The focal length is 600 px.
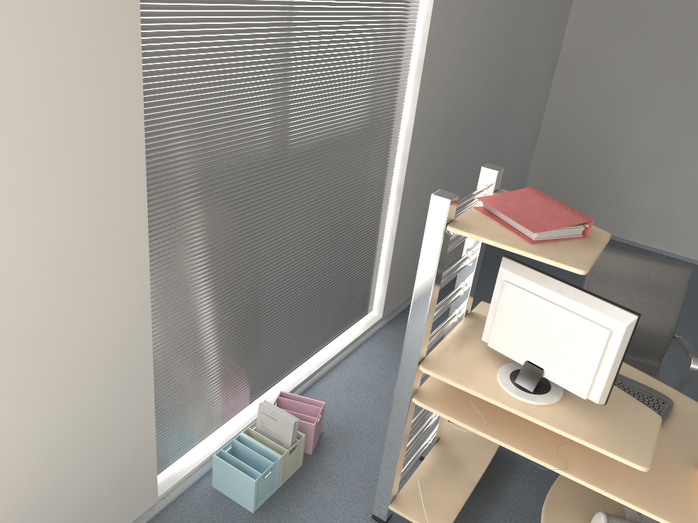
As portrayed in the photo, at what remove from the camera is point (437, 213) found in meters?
2.05

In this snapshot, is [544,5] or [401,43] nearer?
[401,43]

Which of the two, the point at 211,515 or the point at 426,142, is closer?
the point at 211,515

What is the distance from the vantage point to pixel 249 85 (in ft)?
7.78

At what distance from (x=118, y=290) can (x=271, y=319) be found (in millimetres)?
1132

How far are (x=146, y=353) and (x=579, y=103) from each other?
515 cm

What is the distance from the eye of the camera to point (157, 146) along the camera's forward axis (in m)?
2.07

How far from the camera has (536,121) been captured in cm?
603

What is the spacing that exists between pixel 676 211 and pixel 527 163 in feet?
4.86

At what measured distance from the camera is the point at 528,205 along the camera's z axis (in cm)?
216

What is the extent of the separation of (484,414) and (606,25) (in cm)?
471

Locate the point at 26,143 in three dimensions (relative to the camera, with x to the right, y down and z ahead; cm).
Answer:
(-85, -31, 160)

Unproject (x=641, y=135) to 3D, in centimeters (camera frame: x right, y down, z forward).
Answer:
(279, -121, 577)

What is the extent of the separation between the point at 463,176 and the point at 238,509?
299 cm

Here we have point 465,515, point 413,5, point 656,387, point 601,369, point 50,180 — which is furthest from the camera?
point 413,5

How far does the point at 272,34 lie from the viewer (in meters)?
2.39

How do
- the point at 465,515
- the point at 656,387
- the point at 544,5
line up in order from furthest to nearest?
the point at 544,5, the point at 465,515, the point at 656,387

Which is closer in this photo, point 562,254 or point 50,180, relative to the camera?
point 50,180

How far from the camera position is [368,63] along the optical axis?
3076 mm

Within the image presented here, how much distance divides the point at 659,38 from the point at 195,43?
4897mm

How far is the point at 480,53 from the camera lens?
163 inches

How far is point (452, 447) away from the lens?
3010mm

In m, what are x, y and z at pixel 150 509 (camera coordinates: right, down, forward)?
(-0.86, 1.07, 2.61)
